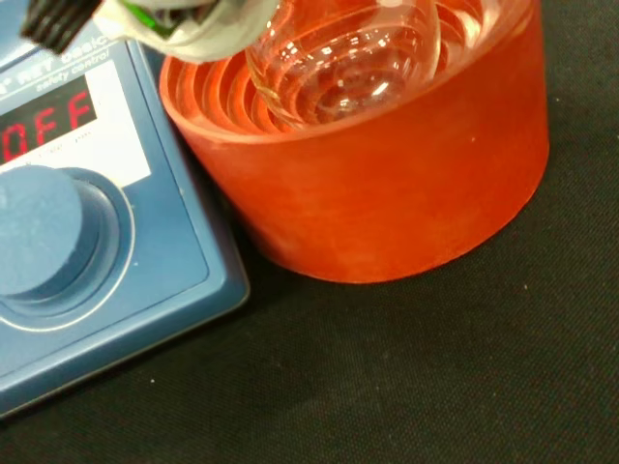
the depth at point <271, 311>? [mm] 153 mm
How far off is the round-bottom flask at pixel <343, 63> from whoever took this picture? [mm] 152 mm
Which is the closer of the two, point <393, 40> or the red ribbed stand at pixel <388, 184>? the red ribbed stand at pixel <388, 184>
From where this photo was taken, how far away is point <334, 405>? [mm] 132 mm
Could you work out the distance between point <307, 115> and point <41, 214>? [mm] 67 mm
Report the depth value at the blue stirrer plate at pixel <87, 242>. [mm] 130 mm
how far away is point <41, 214> from the camera in this shot
[mm] 131 mm
Does the gap between the lens and point <241, 202> exceed 300 mm? Return a boolean. false
